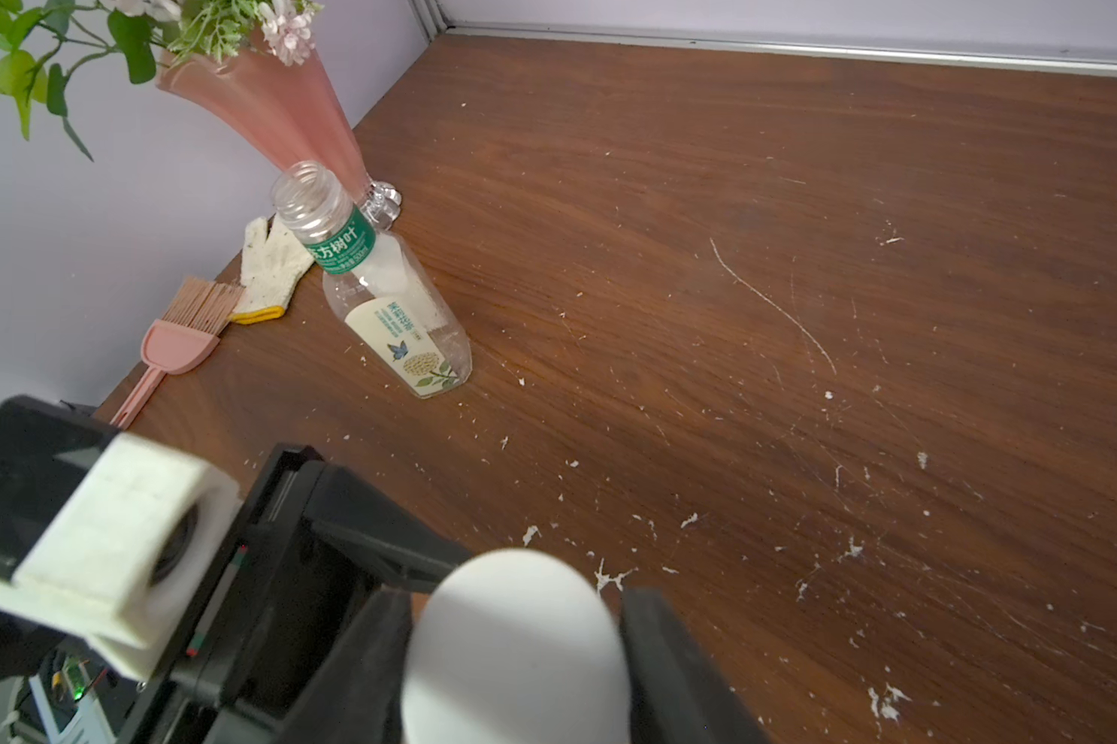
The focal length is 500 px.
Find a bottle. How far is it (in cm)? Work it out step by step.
Location: (381, 294)
Edge pixels: (294, 165), (445, 390)
Span in pixels = √((445 - 294)² + (390 - 165)²) = 271 px
Real span ≈ 20.0 cm
Distance = focal length × real span / span in pixels = 500 × 20.0 / 271 = 36.9 cm
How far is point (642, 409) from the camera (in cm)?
37.5
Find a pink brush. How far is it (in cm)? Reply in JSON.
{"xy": [180, 337], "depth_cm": 58.5}
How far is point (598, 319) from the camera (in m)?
0.43
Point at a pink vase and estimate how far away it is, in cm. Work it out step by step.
Location: (270, 99)
Edge pixels: (268, 158), (325, 73)
Span in pixels = √((325 - 268)² + (158 - 73)²) = 102 px
Real span ≈ 9.0 cm
Distance = focal length × real span / span in pixels = 500 × 9.0 / 102 = 44.1 cm
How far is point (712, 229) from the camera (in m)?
0.44
